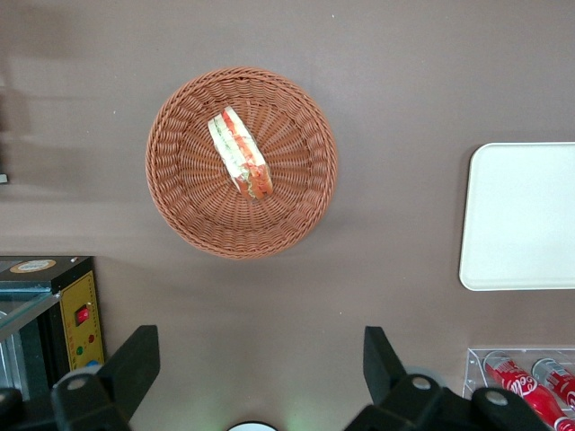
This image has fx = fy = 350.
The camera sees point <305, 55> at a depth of 553 mm.
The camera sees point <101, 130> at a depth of 574 mm.
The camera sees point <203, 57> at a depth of 551 mm.
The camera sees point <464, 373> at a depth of 683 mm.
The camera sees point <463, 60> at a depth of 558 mm.
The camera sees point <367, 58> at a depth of 555 mm.
